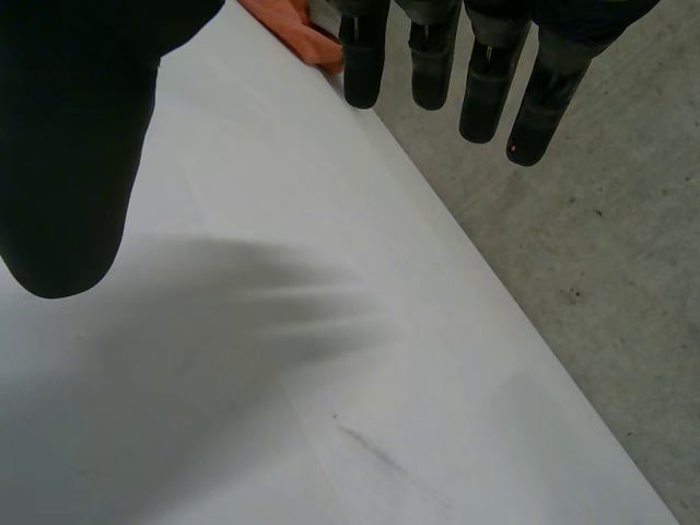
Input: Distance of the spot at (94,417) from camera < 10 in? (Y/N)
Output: Y
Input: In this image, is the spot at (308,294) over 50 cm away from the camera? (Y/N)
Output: N
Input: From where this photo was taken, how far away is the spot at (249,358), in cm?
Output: 19.1 cm
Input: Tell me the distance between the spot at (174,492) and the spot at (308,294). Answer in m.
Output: 0.136 m
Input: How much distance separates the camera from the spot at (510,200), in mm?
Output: 670 mm
